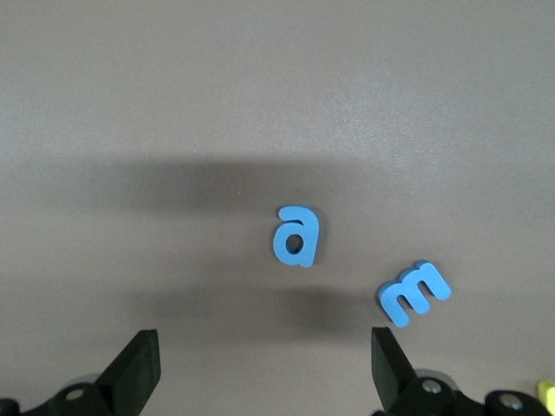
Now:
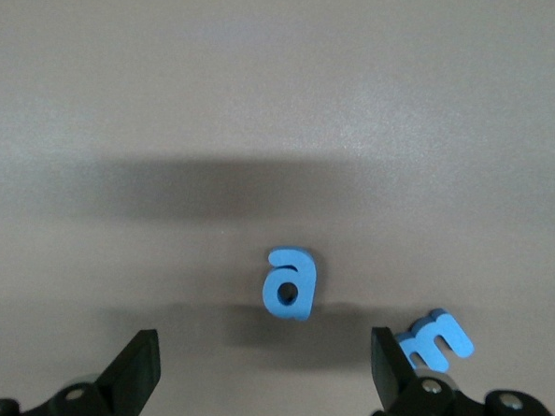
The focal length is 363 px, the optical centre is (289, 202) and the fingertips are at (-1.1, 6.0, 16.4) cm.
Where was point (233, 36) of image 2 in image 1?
[242, 33]
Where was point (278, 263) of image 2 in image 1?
[287, 217]
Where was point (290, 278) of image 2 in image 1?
[297, 231]
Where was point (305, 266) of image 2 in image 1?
[310, 221]
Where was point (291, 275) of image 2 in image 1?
[298, 228]
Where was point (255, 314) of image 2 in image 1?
[265, 270]
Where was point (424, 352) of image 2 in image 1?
[408, 295]
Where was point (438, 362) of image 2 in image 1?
[420, 303]
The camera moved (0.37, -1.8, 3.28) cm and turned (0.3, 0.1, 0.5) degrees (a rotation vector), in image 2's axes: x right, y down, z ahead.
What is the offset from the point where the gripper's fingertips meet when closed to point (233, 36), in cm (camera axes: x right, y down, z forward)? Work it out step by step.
Same point in image 1: (242, 33)
Lens distortion: small
With the camera's turn undone = (242, 33) rotated by (-0.3, -0.1, -0.5) degrees = (240, 36)
Disparity in x = 240 − 233 = 7 px, too small to triangulate
Depth by eye ≈ 16.5 cm
Right of the camera = (x − centre x) × depth ÷ focal length = (233 − 289) × 16.5 ÷ 363 = -2.5 cm
Down from the camera = (y − centre y) × depth ÷ focal length = (36 − 202) × 16.5 ÷ 363 = -7.5 cm
Offset = (right, down, depth) − fingertips = (-2.5, -7.5, 16.5) − (-1.1, 6.0, 16.4) = (-1.4, -13.5, 0.1) cm
Between the fingers? no
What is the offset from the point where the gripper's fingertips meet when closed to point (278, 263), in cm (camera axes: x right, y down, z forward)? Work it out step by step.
Same point in image 1: (287, 217)
Lens distortion: small
With the camera's turn undone = (287, 217) rotated by (-0.3, -0.1, -0.5) degrees = (287, 219)
Disparity in y = 219 − 263 = -44 px
Pixels from centre = 219 − 202 = 17 px
Depth = (focal length × move down − pixels from centre × move ahead) ÷ disparity = (363 × (-1.8) − 17 × 3.28) ÷ (-44) = (-653.4 − 55.76) ÷ (-44) = -709.16 ÷ (-44) = 16.1 cm
Right of the camera = (x − centre x) × depth ÷ focal length = (278 − 289) × 16.1 ÷ 363 = -0.5 cm
Down from the camera = (y − centre y) × depth ÷ focal length = (263 − 202) × 16.1 ÷ 363 = 2.7 cm
Offset = (right, down, depth) − fingertips = (-0.5, 2.7, 16.1) − (-1.1, 6.0, 16.4) = (0.6, -3.3, -0.3) cm
Between the fingers? no
